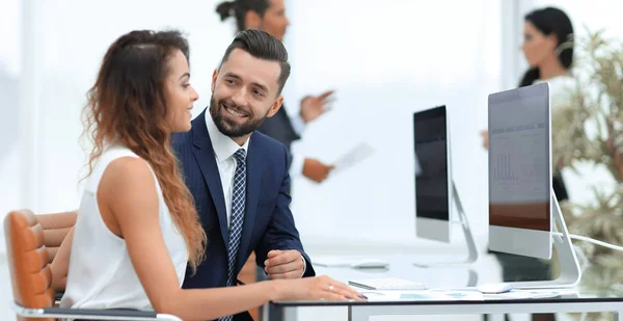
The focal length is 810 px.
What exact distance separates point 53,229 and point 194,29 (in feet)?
9.54

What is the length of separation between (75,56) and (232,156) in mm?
3078

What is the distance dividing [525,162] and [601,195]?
172 cm

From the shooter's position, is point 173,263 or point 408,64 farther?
point 408,64

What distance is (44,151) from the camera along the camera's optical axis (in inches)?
198

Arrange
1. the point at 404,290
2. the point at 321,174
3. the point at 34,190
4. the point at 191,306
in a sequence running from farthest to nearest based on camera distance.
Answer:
1. the point at 34,190
2. the point at 321,174
3. the point at 404,290
4. the point at 191,306

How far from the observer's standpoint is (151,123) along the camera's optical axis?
1762 millimetres

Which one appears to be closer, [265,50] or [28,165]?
[265,50]

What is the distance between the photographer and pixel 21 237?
5.57 feet

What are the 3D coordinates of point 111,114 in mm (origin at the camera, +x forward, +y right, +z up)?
(1745, -430, 98)

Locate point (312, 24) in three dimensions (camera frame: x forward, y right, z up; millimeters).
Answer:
(5105, 3, 857)

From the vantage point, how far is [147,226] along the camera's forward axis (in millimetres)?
1632

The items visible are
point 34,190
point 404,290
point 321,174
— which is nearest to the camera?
point 404,290

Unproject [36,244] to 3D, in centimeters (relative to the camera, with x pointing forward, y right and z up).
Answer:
(174, -59, -18)

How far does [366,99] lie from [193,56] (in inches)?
43.8

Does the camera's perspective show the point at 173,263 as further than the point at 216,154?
No

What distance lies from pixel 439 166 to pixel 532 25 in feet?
5.59

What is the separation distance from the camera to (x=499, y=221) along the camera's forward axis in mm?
2430

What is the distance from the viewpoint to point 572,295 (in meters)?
1.92

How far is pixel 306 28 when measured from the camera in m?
5.10

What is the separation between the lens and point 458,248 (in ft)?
17.3

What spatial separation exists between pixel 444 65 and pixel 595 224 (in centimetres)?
185

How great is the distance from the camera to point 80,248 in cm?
172
